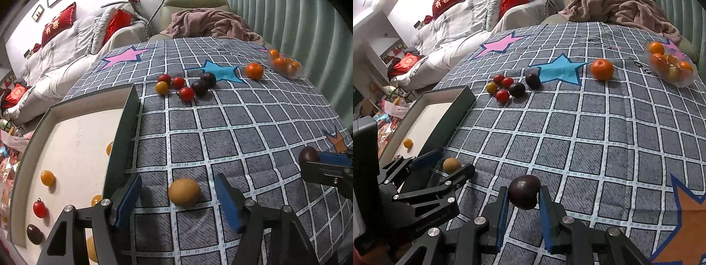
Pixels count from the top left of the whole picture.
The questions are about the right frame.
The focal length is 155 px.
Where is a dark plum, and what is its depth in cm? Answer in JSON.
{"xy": [525, 195], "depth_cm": 11.1}
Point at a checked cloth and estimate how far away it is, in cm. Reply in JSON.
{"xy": [602, 144], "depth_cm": 16.0}
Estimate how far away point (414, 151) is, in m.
0.27
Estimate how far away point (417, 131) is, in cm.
30.4
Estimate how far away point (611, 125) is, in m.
0.17
